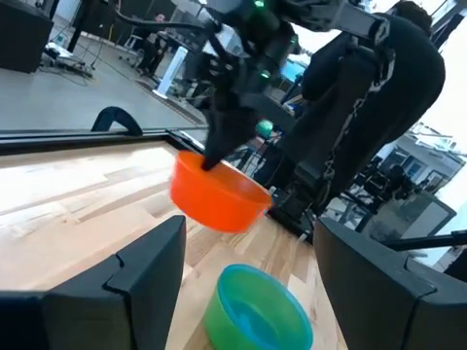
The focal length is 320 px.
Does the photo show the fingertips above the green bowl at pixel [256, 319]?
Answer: yes
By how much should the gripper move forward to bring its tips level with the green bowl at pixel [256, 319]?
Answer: 20.8 centimetres
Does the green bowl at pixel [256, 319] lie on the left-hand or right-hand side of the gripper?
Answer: right
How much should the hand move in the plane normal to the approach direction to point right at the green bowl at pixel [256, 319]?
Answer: 2.6 centimetres to the right, 24.1 centimetres down
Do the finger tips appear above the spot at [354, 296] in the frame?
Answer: yes
